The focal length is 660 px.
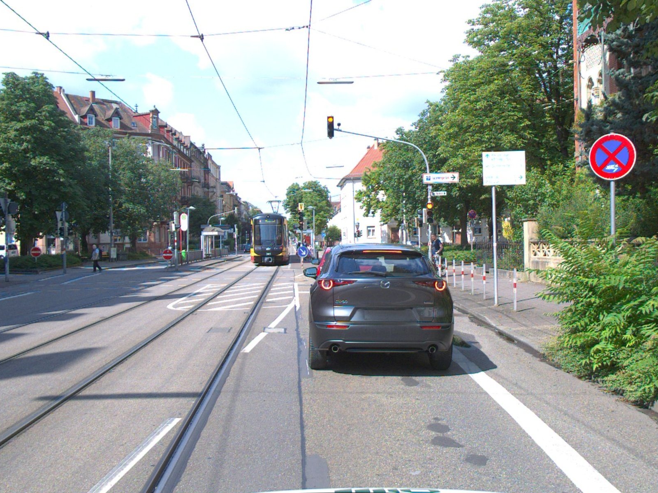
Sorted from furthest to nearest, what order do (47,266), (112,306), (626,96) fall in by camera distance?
1. (47,266)
2. (112,306)
3. (626,96)

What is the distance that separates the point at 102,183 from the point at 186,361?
159ft

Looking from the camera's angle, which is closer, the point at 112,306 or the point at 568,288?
the point at 568,288

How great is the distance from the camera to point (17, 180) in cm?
4652

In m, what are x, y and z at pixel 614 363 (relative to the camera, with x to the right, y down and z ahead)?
(3.27, 1.28, 7.51)

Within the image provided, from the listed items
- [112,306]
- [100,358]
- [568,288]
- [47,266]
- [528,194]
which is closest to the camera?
[568,288]

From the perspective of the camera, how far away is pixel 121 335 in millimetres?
11515

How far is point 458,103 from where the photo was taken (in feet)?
123

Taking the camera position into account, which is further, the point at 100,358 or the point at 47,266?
the point at 47,266

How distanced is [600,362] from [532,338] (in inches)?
142

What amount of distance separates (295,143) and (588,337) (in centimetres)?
2433

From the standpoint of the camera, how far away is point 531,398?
6787mm

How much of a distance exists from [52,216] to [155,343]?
147 ft

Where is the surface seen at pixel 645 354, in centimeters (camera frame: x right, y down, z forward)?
(340, 111, 704)

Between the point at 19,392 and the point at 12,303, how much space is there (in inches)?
572

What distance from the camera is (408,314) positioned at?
25.3 feet

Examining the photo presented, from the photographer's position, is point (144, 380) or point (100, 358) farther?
point (100, 358)

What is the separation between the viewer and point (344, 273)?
7.65 meters

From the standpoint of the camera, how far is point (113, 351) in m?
9.85

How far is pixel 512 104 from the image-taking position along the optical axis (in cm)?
3301

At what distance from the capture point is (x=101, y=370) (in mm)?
8259

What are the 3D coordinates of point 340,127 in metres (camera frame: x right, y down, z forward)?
(0.47, -4.72, 27.55)

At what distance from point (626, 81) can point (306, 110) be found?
32.1 feet
